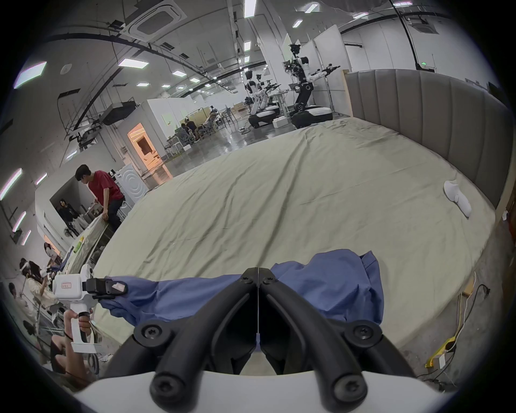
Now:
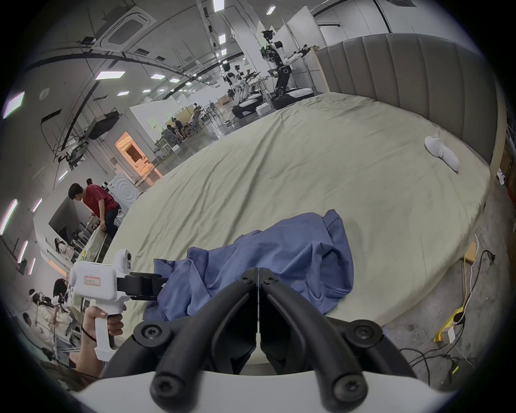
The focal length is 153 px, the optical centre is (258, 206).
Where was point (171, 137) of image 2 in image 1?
[184, 136]
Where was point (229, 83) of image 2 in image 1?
[250, 92]
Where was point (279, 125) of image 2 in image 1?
[306, 146]
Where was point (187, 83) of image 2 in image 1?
[206, 85]
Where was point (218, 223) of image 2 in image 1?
[245, 245]
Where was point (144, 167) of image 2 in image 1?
[153, 161]
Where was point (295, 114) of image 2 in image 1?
[320, 136]
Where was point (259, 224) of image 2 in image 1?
[293, 253]
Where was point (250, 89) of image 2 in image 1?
[268, 100]
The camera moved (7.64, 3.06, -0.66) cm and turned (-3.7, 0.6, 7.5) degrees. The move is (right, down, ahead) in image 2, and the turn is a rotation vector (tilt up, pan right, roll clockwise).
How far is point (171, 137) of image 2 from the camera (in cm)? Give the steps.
In image 1: (184, 136)
Lens distortion: too large to triangulate
Depth ≈ 550.2 cm
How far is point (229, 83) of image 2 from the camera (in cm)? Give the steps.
In image 1: (250, 92)
Lens distortion: too large to triangulate
Depth ≈ 298.1 cm
